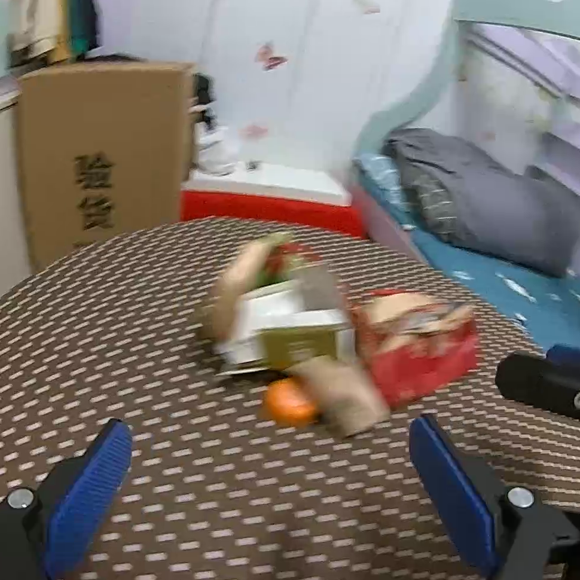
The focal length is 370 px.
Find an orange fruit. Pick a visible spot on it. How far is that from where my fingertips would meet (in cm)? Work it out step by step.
Where the fingertips would meet: pixel (268, 415), depth ≈ 13.1 cm
Orange fruit: pixel (290, 403), depth ≈ 20.7 cm
Ahead = object depth - fingertip depth = 20.7 - 13.1 = 7.6 cm
Right of the fingertips ≈ 1.2 cm
Down from the fingertips ≈ 1.4 cm
Total distance = √(ahead² + right² + down²) = √(7.6² + 1.2² + 1.4²) = 7.8 cm
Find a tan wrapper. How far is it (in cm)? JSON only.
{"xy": [344, 393], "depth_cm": 19.8}
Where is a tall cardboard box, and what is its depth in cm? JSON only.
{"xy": [104, 160], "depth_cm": 79.8}
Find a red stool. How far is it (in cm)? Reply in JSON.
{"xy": [266, 202], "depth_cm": 132.4}
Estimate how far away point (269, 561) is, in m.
0.148
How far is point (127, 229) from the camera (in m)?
0.946
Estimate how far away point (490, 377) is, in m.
0.279
